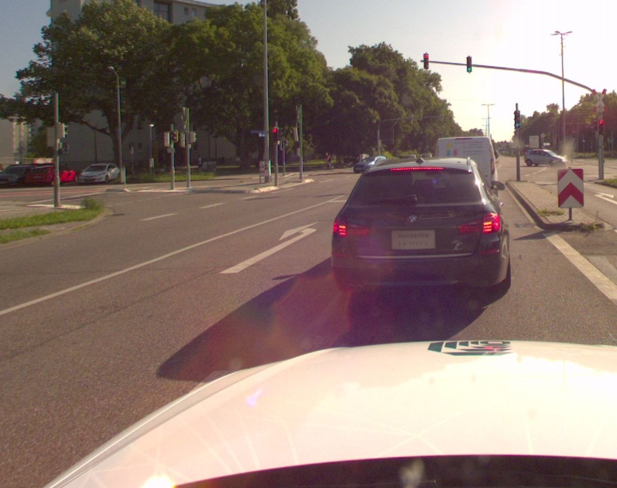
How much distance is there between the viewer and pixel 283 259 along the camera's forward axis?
8.10 meters

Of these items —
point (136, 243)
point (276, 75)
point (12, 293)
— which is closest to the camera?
point (12, 293)

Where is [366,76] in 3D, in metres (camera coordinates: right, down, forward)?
(6.58, -19.34, 58.27)

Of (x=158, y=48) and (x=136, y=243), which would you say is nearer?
(x=136, y=243)

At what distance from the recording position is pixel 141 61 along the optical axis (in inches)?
2104

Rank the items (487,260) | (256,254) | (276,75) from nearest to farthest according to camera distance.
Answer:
(487,260) < (256,254) < (276,75)

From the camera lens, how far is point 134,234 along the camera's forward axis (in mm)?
12618

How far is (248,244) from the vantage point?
9801mm

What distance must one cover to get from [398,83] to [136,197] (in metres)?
44.7

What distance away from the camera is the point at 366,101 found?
5672 cm

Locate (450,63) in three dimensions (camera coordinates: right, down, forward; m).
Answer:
(7.25, -9.27, 24.84)

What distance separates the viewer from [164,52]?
184ft

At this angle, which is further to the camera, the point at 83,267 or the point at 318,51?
the point at 318,51

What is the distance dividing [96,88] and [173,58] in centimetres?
926

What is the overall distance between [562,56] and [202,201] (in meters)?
43.1

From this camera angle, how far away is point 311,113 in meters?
62.9

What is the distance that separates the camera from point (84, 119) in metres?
69.5

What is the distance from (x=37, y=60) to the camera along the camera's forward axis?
55.2m

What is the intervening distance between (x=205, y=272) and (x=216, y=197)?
1598 centimetres

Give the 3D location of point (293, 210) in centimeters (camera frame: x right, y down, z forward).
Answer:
(-31, -98, 1548)

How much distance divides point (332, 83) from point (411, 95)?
40.2 ft

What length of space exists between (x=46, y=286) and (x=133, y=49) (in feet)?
162

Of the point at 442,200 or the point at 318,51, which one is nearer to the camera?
the point at 442,200
